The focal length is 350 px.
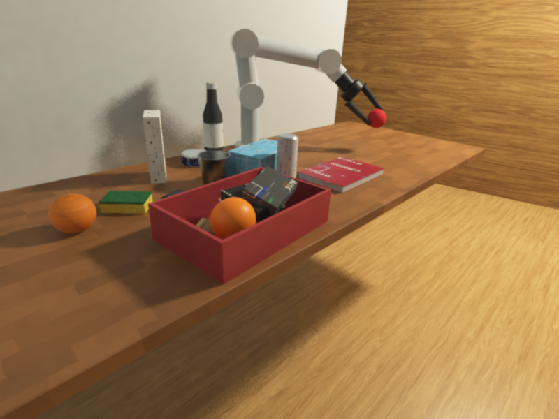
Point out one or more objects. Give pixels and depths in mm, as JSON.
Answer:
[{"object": "ball", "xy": [376, 118], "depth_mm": 1205}, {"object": "can", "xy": [287, 153], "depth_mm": 877}, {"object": "book", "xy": [340, 174], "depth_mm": 976}, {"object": "box", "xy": [270, 189], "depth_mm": 655}]

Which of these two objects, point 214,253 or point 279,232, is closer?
point 214,253

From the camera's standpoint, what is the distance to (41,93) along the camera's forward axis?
0.897 metres

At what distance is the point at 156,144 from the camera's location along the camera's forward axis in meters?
0.865

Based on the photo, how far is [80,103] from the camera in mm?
968

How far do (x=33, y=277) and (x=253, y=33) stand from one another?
0.831 meters

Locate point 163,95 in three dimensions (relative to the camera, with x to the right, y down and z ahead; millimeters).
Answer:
(-380, -376, 1135)

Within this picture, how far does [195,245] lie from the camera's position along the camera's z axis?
1.836 ft

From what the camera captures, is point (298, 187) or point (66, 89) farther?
point (66, 89)

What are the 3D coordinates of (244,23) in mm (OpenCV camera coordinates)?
(-129, -682, 1264)

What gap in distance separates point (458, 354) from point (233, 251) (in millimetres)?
1155

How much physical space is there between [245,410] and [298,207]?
758mm

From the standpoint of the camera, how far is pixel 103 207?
2.409 feet

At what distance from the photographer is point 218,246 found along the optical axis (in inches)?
20.43

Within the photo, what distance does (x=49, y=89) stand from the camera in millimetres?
907

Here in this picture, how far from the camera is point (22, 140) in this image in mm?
902

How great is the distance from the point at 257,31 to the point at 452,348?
1.418 m

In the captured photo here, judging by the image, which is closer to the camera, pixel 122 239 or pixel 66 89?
pixel 122 239
